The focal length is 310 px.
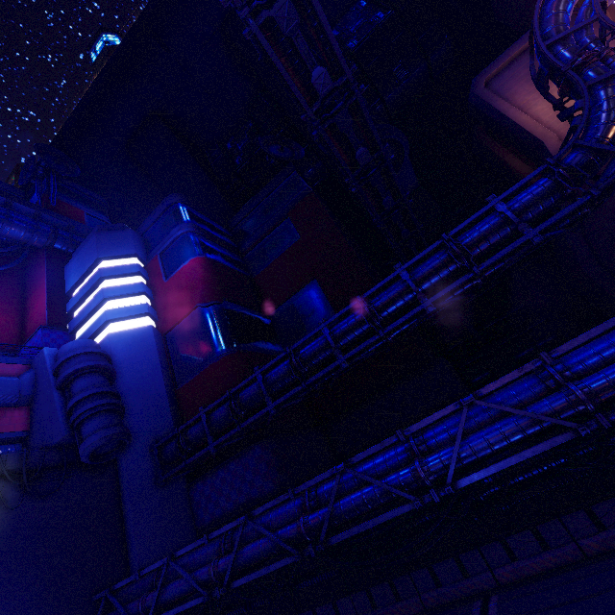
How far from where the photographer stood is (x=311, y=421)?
1015 inches

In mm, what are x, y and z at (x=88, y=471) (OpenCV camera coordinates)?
(-13930, 10440, 19594)

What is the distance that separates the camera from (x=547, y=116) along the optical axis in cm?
2022

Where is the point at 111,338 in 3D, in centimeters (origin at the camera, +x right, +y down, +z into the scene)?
(-1622, 259, 2550)

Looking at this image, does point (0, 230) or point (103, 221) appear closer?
point (0, 230)

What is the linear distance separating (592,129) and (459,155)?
37.0 metres

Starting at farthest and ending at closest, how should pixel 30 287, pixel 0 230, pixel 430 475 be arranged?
pixel 30 287 → pixel 0 230 → pixel 430 475

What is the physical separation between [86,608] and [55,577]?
2.36m

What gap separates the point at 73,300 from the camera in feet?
99.7

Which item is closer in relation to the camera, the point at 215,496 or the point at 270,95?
the point at 215,496

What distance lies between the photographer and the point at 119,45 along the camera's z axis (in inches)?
2042

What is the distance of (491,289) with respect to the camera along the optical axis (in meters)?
31.2

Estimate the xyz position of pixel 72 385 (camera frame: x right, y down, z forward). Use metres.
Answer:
(-15.16, 5.05, 19.84)

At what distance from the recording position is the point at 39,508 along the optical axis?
16797 millimetres

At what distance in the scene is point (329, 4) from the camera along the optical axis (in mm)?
50188

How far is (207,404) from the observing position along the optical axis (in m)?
22.7

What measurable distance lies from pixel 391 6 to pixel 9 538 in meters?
69.7

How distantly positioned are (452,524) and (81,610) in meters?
19.2

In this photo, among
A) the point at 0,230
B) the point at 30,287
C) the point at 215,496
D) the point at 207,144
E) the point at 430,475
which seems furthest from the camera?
the point at 207,144

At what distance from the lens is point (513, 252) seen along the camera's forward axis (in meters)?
13.9

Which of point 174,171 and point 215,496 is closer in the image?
point 215,496

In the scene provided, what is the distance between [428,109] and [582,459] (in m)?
55.7

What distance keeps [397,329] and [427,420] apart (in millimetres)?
6178
